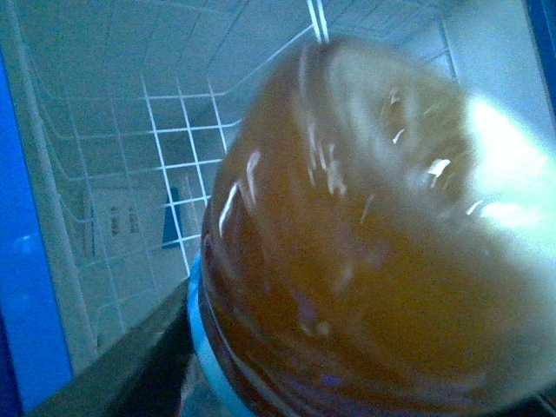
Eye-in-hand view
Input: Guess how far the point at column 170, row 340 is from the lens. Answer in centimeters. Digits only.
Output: 7
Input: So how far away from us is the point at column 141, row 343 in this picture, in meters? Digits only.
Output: 0.07
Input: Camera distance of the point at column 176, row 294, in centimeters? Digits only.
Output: 8
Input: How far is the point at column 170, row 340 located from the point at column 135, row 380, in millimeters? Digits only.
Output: 11
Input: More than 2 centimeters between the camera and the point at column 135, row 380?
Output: yes
